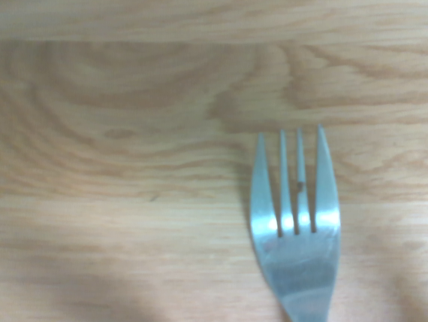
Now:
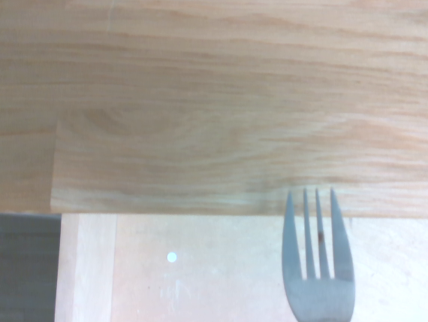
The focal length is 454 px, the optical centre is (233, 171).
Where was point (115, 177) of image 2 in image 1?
out of view
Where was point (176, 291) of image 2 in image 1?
out of view
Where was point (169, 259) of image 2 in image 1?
out of view
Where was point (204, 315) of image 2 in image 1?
out of view
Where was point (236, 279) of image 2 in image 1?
out of view
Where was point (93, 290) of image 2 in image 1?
out of view
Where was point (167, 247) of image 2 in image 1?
out of view
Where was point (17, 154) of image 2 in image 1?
out of view
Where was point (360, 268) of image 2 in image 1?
out of view
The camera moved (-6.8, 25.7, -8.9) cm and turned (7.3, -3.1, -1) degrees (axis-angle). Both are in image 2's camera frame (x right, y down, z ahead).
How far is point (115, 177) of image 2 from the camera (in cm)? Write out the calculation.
Same point in image 1: out of view, so can't triangulate
Estimated depth ≈ 21.1 cm
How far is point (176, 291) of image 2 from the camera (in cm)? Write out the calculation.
Same point in image 1: out of view, so can't triangulate
Estimated depth ≈ 39.3 cm
